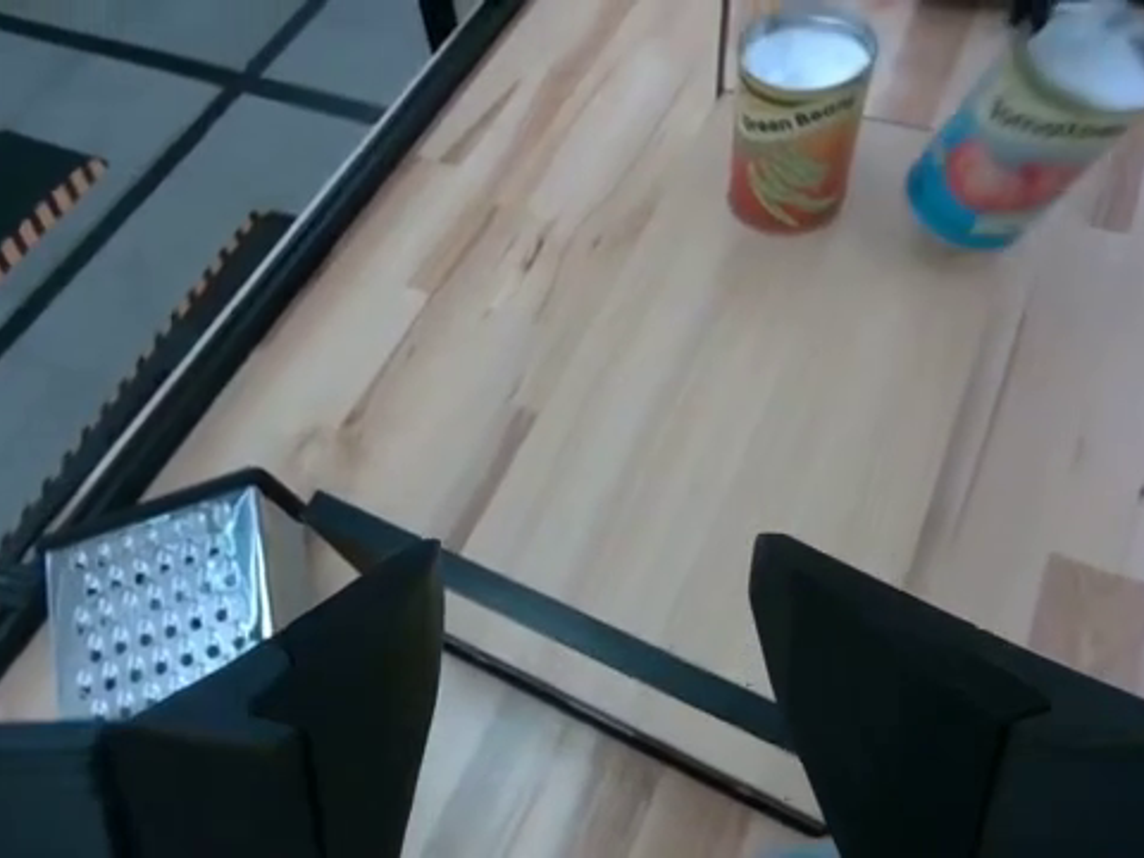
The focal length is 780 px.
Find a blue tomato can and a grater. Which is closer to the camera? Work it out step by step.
Blue tomato can: pixel (1080, 79), depth ≈ 31.1 cm
Grater: pixel (175, 582), depth ≈ 38.1 cm
Compare the depths: 31.1 < 38.1
Answer: blue tomato can
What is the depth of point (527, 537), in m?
0.390
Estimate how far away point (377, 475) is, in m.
0.472
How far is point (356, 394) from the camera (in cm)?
50.4
